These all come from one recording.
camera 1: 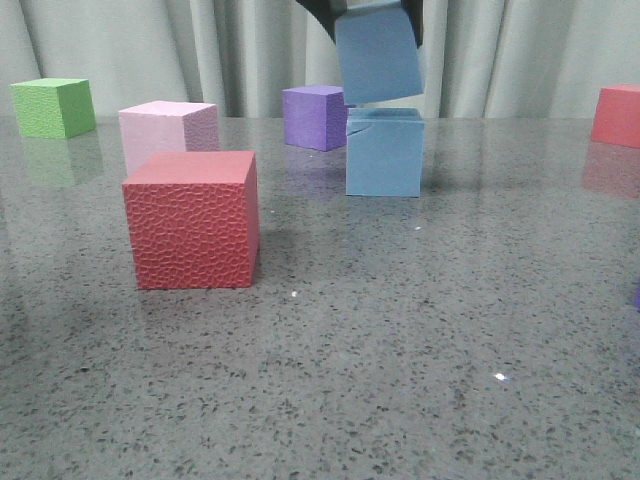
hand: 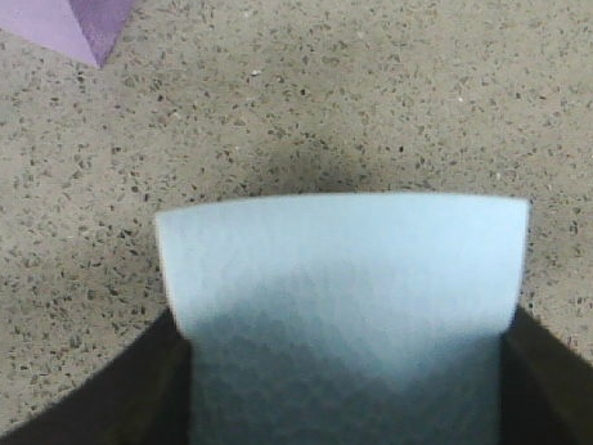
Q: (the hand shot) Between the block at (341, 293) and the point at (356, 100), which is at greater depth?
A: the point at (356, 100)
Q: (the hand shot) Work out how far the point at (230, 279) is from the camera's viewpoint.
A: 0.098 metres
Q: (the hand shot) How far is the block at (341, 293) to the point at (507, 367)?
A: 0.027 metres
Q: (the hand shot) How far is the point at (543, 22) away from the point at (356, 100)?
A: 0.095 metres
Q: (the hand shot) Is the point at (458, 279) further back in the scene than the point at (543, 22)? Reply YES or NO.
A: NO
